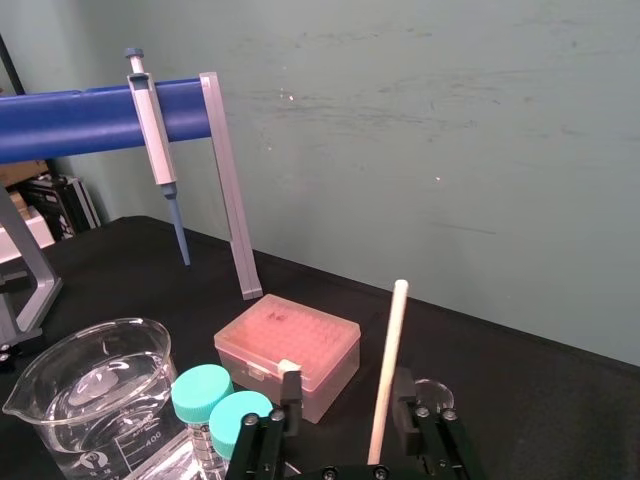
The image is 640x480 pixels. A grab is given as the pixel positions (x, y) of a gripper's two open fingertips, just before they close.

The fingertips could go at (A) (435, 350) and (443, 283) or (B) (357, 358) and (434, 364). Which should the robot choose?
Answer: B

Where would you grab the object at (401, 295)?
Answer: [[363, 355], [427, 365]]

